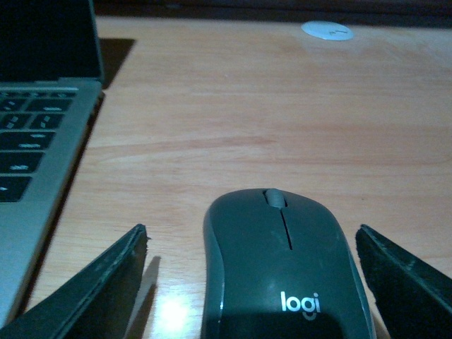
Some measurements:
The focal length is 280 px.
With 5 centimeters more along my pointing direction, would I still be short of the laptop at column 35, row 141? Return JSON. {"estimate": true}
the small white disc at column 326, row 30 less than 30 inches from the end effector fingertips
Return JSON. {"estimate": true}
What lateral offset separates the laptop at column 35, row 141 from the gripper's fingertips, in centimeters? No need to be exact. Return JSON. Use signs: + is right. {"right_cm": -12}
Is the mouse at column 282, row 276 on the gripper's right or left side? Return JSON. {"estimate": "right"}
